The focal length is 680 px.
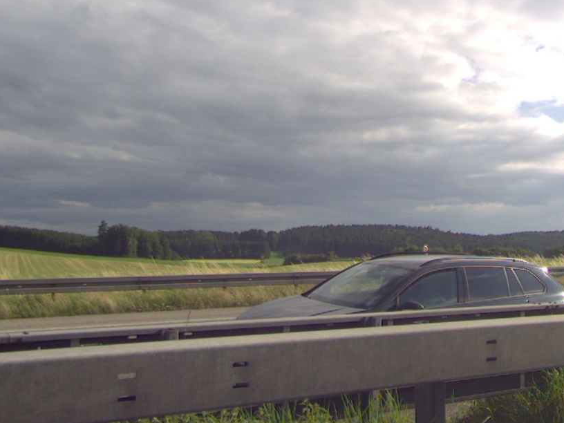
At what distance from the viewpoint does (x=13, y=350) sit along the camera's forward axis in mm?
9400

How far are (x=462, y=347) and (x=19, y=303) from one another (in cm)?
1016

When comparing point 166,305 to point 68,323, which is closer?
point 68,323

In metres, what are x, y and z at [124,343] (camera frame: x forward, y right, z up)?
(10.11, -2.29, -1.86)

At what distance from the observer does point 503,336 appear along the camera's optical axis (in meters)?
7.76

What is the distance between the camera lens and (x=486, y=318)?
5.28m

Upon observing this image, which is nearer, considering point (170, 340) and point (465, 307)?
point (465, 307)

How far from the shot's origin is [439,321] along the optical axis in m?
5.03

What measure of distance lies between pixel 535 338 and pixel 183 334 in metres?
5.47

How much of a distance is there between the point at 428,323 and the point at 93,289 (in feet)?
38.1

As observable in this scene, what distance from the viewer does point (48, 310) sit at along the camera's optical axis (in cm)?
1457

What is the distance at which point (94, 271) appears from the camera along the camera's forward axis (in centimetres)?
1540

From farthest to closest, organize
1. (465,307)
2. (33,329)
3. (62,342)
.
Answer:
1. (33,329)
2. (62,342)
3. (465,307)

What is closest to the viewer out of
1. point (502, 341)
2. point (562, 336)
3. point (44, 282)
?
point (502, 341)

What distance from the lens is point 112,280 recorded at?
15.6m

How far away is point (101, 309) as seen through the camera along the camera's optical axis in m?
14.6

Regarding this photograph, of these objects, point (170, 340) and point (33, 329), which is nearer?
point (170, 340)

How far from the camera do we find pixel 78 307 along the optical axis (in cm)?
1488

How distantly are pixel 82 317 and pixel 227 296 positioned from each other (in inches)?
176

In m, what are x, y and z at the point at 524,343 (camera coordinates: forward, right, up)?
(7.88, 2.89, -1.51)

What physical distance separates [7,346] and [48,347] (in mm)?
564

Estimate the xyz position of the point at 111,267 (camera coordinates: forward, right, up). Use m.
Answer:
(17.07, -4.17, -1.35)

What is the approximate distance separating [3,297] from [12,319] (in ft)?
6.18
